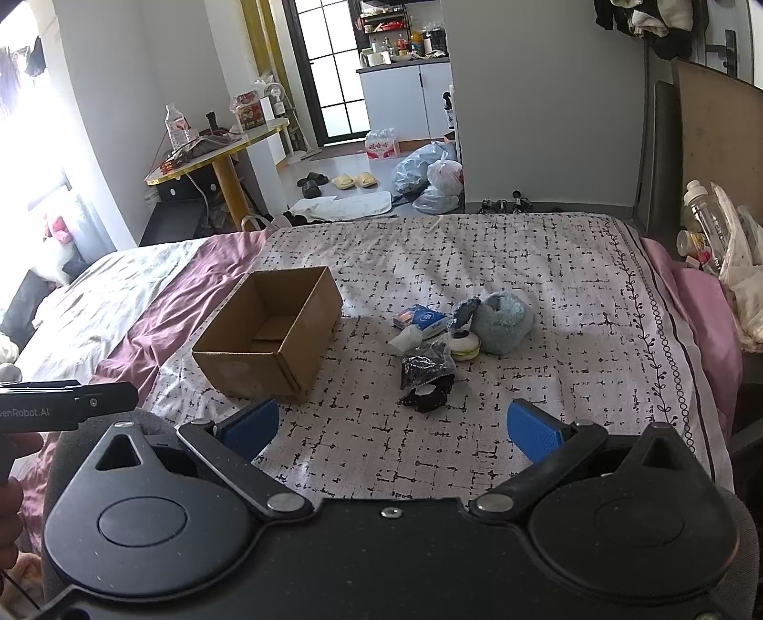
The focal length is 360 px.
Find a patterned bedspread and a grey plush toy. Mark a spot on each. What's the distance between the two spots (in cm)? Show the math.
Patterned bedspread: pixel (610, 354), depth ≈ 42.4 cm
Grey plush toy: pixel (501, 319), depth ≈ 44.4 cm
Gap in the image plane ≈ 16.8 cm
Depth gap = 44.4 − 42.4 = 2.0 cm
Total distance = √(gap in the image plane² + depth gap²) = √(16.8² + 2.0²) = 16.9 cm
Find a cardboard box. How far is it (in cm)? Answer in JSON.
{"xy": [266, 343], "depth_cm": 56.8}
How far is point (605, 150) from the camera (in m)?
1.331
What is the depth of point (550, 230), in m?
0.667
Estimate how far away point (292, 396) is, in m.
0.448
